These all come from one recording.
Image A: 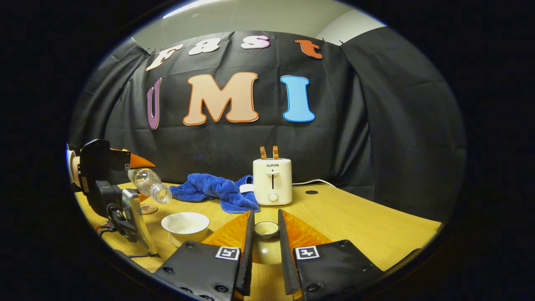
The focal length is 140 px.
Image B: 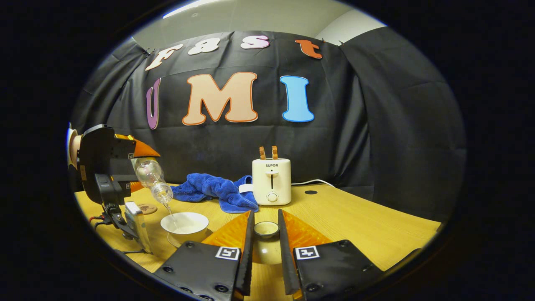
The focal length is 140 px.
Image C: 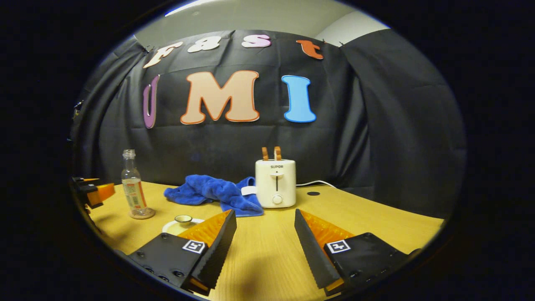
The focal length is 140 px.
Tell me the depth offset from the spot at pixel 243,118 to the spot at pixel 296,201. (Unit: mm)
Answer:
-142 millimetres
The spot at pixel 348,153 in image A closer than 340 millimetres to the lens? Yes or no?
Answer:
no
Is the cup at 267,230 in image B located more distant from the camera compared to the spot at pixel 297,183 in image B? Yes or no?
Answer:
no
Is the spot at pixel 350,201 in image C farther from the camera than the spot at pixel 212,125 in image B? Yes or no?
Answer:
no
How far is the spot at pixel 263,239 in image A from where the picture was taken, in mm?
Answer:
102 millimetres
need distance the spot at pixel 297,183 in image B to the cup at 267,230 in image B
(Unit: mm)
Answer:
600 millimetres
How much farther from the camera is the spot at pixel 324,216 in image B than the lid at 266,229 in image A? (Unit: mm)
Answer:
194 millimetres
